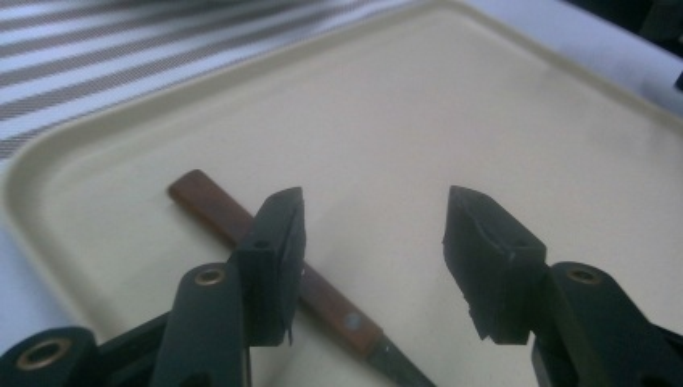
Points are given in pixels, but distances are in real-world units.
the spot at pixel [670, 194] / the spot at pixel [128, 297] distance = 0.321 m
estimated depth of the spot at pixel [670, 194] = 0.235 m
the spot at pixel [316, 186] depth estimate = 0.167 m
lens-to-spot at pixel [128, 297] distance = 0.118 m
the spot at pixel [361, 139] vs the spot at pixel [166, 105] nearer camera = The spot at pixel [166, 105]
